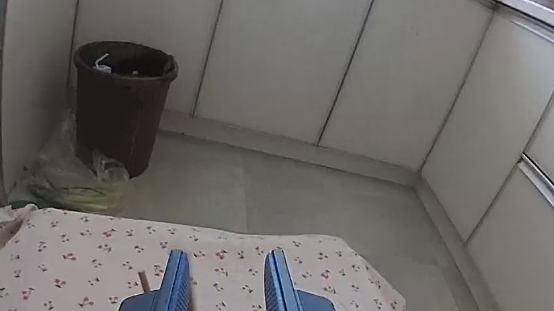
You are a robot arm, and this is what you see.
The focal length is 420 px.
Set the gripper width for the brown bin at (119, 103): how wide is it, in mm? Around 214 mm.
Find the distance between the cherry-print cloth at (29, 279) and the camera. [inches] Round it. Around 17 in.
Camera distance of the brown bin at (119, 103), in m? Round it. Around 0.91 m.
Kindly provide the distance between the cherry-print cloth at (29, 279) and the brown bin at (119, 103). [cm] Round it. Around 55 cm.
